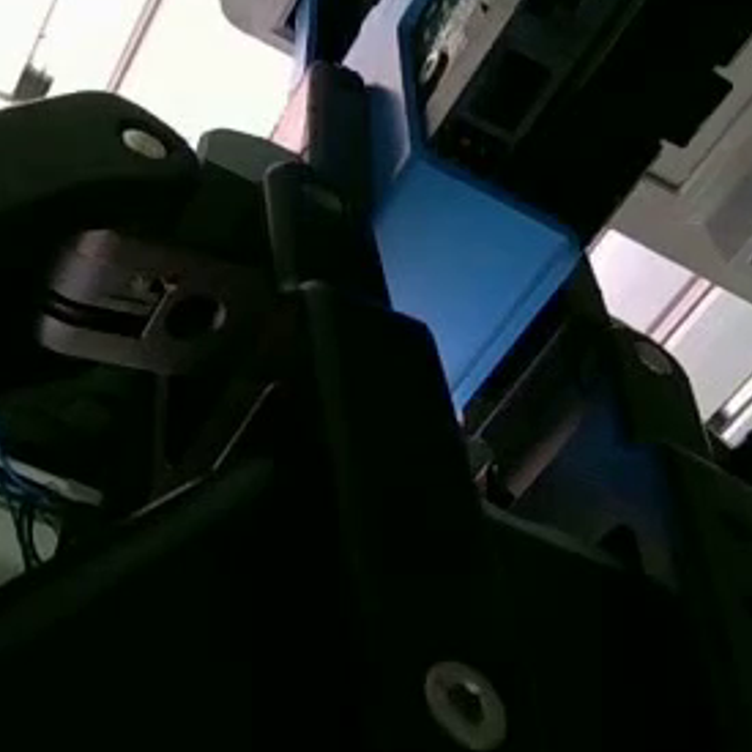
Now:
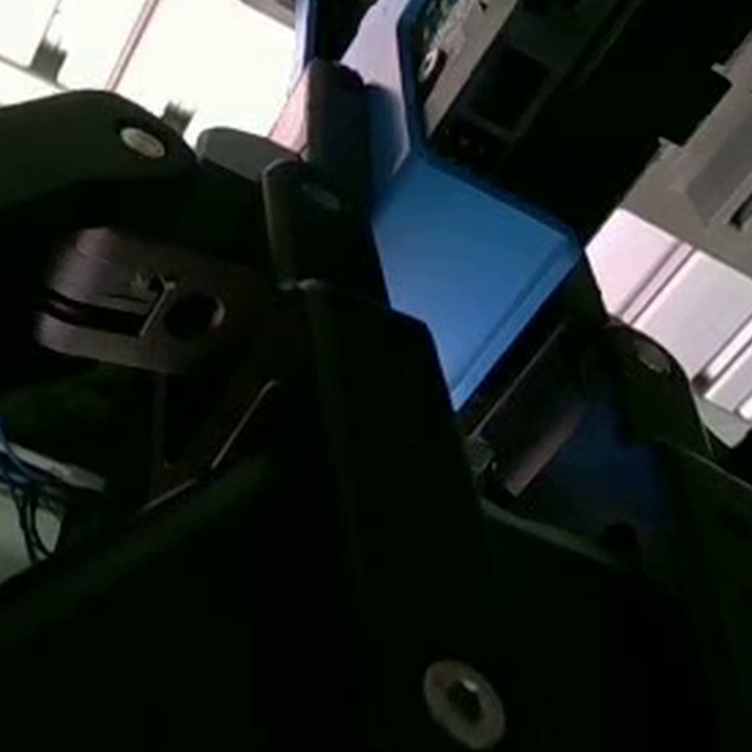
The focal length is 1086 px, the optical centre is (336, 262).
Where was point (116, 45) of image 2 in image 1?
[105, 69]
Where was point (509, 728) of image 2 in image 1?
on the gripper
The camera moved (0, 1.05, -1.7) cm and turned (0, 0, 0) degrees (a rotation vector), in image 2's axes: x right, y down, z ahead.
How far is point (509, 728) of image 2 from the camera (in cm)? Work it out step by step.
Same point in image 1: it moves with the camera, so can't triangulate
Estimated depth ≈ 6.5 cm
